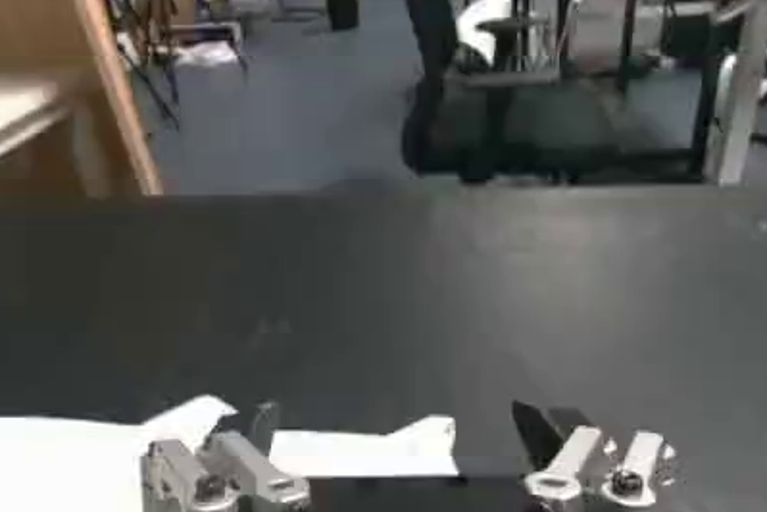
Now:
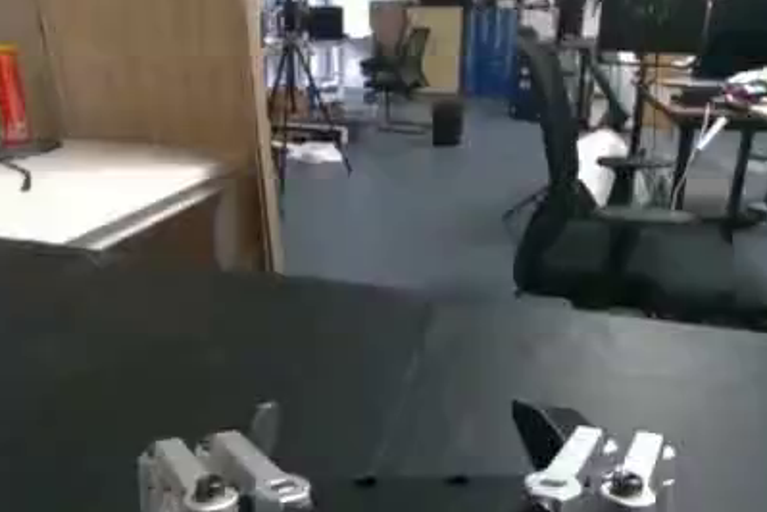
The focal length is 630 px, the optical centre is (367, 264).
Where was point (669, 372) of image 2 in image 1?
[474, 240]
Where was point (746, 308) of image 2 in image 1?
[638, 156]
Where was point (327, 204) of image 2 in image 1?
[224, 109]
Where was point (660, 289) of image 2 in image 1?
[541, 152]
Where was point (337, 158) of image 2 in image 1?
[232, 58]
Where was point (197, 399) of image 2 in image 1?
out of view
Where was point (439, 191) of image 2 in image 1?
[338, 79]
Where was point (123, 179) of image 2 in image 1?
out of view
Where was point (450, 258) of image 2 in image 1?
[354, 147]
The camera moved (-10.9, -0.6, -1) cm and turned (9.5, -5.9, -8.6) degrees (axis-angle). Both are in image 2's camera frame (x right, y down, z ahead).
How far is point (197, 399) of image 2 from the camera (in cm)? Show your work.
In image 1: out of view, so can't triangulate
Depth ≈ 47.3 cm
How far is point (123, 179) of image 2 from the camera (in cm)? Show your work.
In image 1: out of view, so can't triangulate
Depth ≈ 114.8 cm
